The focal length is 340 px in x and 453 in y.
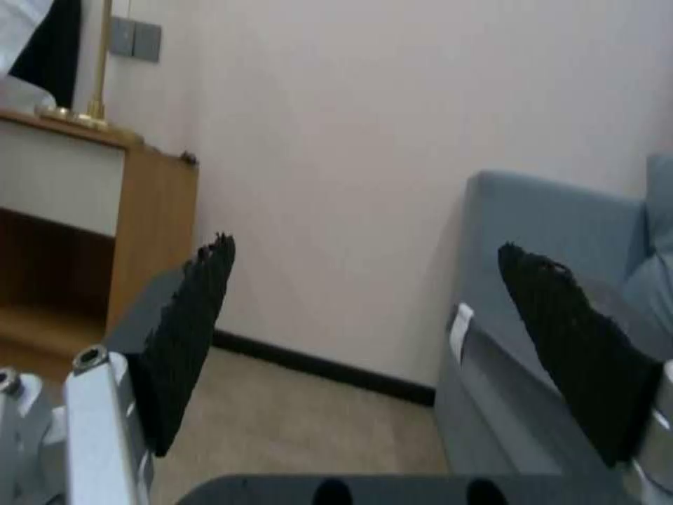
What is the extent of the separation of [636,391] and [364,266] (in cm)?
104.9

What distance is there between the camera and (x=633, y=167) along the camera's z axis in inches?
41.54

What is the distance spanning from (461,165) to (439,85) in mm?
204

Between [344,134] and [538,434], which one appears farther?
[344,134]

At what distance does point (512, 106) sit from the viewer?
107.8 centimetres

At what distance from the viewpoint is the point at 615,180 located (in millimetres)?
1060

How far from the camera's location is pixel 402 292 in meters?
1.12

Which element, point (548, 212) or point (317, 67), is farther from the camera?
point (317, 67)

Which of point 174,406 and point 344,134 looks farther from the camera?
point 344,134

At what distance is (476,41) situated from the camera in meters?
1.08

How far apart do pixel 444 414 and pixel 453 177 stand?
54.6 centimetres

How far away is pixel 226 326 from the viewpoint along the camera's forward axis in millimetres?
1155

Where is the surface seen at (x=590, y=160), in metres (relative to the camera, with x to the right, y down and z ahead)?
(0.791, -0.216, 1.064)

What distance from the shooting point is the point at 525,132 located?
107.7cm

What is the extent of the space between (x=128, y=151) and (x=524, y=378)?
83.2 centimetres

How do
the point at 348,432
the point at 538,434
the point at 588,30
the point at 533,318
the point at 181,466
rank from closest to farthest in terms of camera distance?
the point at 533,318 < the point at 538,434 < the point at 181,466 < the point at 348,432 < the point at 588,30

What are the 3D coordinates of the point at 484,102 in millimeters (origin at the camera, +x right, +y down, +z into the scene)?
(465, -359, 1084)

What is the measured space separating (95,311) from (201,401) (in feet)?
1.40

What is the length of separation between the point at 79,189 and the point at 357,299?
0.77m

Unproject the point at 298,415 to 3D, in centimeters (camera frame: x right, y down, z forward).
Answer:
(-10.3, 32.4, 91.0)

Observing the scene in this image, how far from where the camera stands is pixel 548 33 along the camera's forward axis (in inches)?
41.81

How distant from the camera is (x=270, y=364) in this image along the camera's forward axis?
1131mm

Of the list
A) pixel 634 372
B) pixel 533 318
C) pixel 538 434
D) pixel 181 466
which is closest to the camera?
pixel 634 372
